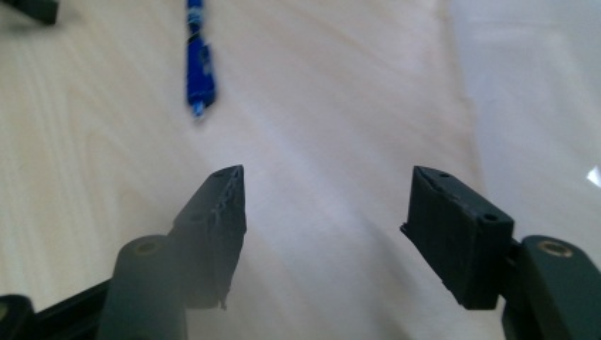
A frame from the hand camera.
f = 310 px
So how far is pixel (179, 207) from the pen located at (197, 67)? Round it.
Approximately 8 cm
Looking at this photo, what's the depth of the pen located at (197, 67)? Round it.
Approximately 17 cm
Distance of pixel (179, 207) from the lens? Round it.
Approximately 13 cm
What's the camera's distance to pixel (146, 301)? Round it.
Approximately 5 cm
Distance of pixel (467, 119) relative to pixel (109, 252)? Round it.
Approximately 18 cm
